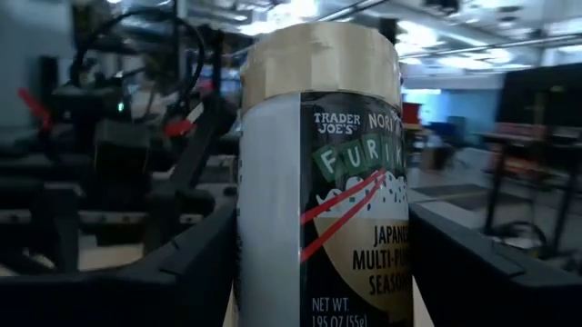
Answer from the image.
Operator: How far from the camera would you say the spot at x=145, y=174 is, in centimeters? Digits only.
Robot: 30
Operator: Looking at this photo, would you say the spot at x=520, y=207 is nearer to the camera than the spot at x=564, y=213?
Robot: No
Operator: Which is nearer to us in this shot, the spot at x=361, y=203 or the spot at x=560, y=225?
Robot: spot at x=361, y=203
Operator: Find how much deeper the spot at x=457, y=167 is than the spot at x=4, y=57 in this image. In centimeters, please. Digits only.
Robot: 116
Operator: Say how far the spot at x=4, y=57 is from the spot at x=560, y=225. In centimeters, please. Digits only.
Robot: 559
